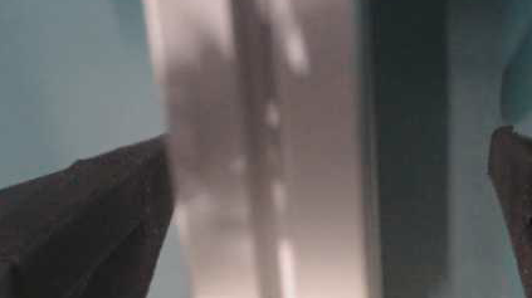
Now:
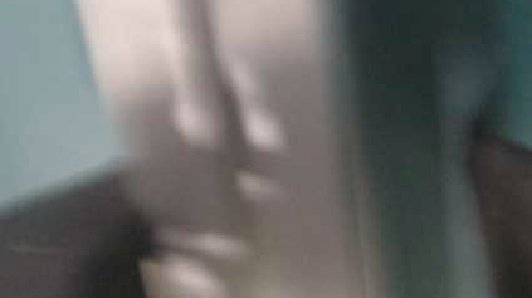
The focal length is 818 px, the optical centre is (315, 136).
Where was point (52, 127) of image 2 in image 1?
[95, 90]
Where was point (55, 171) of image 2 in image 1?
[95, 132]
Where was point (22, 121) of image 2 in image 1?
[66, 83]
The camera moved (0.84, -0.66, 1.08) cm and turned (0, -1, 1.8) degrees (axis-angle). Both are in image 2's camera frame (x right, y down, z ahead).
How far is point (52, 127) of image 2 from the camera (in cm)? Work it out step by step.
Same point in image 1: (95, 90)
Lens distortion: small
Without the rotation = (95, 90) rotated by (0, 1, -1.8) degrees = (109, 97)
Parallax in x = 109 - 52 = 57 px
Pixels from centre = 109 - 315 = -206 px
Depth = (focal length · move right - pixels from centre · move ahead) / parallax = (818 · 0.84 - (-206) · 1.08) / 57 = (687.12 - (-222.48)) / 57 = 909.6 / 57 = 16.0 cm
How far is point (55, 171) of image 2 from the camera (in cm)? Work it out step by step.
Same point in image 1: (95, 132)
Lens distortion: small
Without the rotation = (95, 132) rotated by (0, 1, -1.8) degrees = (110, 139)
Parallax in x = 110 - 55 = 55 px
Pixels from centre = 110 - 315 = -205 px
Depth = (focal length · move right - pixels from centre · move ahead) / parallax = (818 · 0.84 - (-205) · 1.08) / 55 = (687.12 - (-221.4)) / 55 = 908.52 / 55 = 16.5 cm
